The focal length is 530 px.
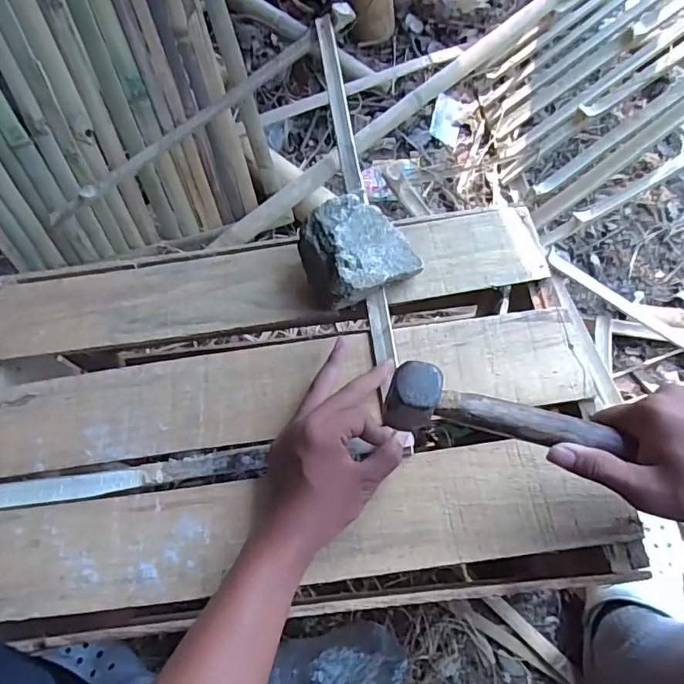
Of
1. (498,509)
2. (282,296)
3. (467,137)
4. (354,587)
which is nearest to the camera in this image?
(498,509)

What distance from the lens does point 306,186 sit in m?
0.876

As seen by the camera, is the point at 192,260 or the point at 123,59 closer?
the point at 192,260

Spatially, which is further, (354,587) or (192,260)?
(354,587)

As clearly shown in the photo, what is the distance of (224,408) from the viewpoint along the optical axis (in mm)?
492

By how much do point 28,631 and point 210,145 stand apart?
66.8 centimetres

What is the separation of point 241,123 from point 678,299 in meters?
0.744

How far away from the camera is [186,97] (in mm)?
766

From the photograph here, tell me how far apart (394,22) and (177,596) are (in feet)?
3.645

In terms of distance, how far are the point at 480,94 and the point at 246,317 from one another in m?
0.772

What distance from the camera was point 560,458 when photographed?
35.6 cm

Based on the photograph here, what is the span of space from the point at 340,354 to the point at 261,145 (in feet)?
1.648

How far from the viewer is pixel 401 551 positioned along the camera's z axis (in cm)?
43.0

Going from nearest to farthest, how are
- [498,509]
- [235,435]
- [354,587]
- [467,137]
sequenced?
[498,509] → [235,435] → [354,587] → [467,137]

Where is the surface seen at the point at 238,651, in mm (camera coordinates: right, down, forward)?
(-66, 197, 335)

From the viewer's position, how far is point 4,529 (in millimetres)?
465

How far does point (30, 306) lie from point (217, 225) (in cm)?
39.9

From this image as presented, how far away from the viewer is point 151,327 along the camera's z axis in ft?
1.770

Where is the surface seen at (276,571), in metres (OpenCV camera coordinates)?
(-0.046, 0.161, 0.369)

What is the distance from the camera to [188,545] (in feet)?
1.474

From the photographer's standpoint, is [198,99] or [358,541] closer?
[358,541]

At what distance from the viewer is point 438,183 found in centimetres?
96.3

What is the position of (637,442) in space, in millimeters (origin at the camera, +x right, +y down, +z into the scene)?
(201, 68, 358)
